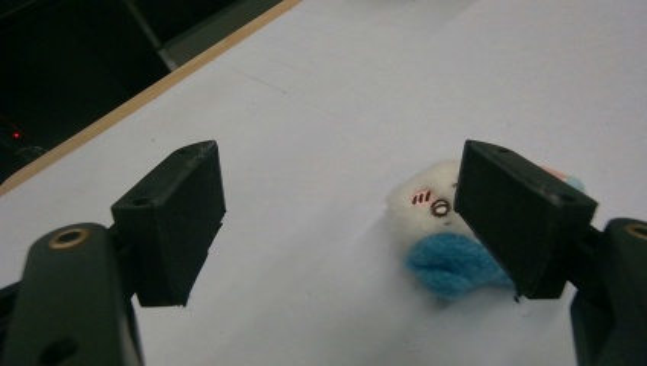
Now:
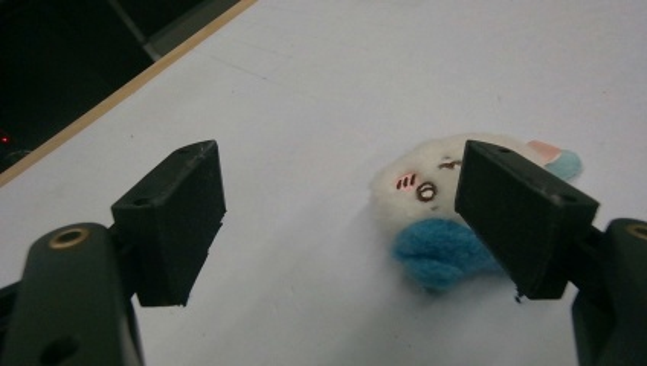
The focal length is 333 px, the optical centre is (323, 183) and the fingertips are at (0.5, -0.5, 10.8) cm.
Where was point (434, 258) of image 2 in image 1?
[445, 269]
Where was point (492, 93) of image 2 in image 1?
[502, 119]
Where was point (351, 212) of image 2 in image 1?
[366, 223]
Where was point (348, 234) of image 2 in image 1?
[363, 244]
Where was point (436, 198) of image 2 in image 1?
[449, 214]
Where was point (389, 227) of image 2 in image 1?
[404, 239]
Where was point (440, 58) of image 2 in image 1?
[453, 83]
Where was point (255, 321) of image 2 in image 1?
[267, 323]
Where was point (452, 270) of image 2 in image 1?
[462, 282]
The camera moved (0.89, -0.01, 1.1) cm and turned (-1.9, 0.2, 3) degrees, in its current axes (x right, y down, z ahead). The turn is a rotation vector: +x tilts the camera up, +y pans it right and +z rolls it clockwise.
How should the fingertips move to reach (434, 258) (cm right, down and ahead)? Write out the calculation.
Same point in image 1: (445, 269)
Lens distortion: small
With the camera's turn undone = (445, 269) rotated by (1.9, -0.2, -3) degrees = (447, 251)
Shift in x = 447 − 434 = 13 px
Pixels from centre = 447 − 323 = 124 px
Depth = (focal length × move right − pixels from centre × move ahead) ÷ shift = (333 × 0.89 − 124 × 1.1) ÷ 13 = (296.37 − 136.4) ÷ 13 = 159.97 ÷ 13 = 12.3 cm
Right of the camera = (x − centre x) × depth ÷ focal length = (434 − 323) × 12.3 ÷ 333 = 4.1 cm
Down from the camera = (y − centre y) × depth ÷ focal length = (258 − 183) × 12.3 ÷ 333 = 2.8 cm
From the fingertips = (right, down, depth) − fingertips = (4.1, 2.8, 12.3) − (0.5, -0.5, 10.8) = (3.6, 3.3, 1.5) cm
Is that point where the fingertips would close? no
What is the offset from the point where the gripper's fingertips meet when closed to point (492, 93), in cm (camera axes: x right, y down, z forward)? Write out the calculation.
Same point in image 1: (502, 119)
Lens distortion: small
With the camera's turn undone = (502, 119) rotated by (1.9, -0.2, -3) degrees = (498, 98)
Shift in x = 498 − 492 = 6 px, too small to triangulate
Estimated depth ≈ 18.1 cm
Right of the camera = (x − centre x) × depth ÷ focal length = (492 − 323) × 18.1 ÷ 333 = 9.2 cm
Down from the camera = (y − centre y) × depth ÷ focal length = (93 − 183) × 18.1 ÷ 333 = -4.9 cm
From the fingertips = (right, down, depth) − fingertips = (9.2, -4.9, 18.1) − (0.5, -0.5, 10.8) = (8.7, -4.4, 7.3) cm
Is that point where the fingertips would close? no
